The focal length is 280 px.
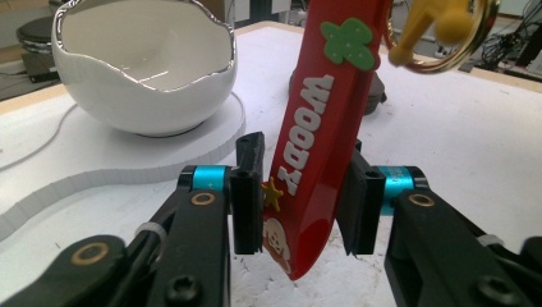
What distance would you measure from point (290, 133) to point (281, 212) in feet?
0.093

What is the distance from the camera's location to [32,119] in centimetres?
26.3

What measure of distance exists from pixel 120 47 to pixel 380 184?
0.252 m

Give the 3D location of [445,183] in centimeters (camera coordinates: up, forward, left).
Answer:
(-2.6, 23.6, -14.9)

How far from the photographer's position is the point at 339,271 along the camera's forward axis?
168 millimetres

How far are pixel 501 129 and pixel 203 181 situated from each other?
363mm

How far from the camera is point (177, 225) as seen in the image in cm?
6.3

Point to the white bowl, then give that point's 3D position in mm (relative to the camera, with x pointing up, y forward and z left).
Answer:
(143, 70), at (79, 263, 121)

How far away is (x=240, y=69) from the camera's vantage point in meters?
0.404

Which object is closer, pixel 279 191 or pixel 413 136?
pixel 279 191

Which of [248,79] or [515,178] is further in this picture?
[248,79]

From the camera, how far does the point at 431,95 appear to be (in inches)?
14.69

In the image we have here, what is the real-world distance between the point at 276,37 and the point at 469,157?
0.398 m

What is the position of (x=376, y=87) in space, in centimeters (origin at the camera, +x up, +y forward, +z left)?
(7.7, 32.2, -12.2)

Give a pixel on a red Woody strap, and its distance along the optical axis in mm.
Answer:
[316,140], 83 mm

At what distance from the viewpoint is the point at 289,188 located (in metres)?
0.093

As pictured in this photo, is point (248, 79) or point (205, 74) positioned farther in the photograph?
point (248, 79)

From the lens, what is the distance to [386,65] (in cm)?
45.2

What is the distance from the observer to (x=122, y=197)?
0.203m
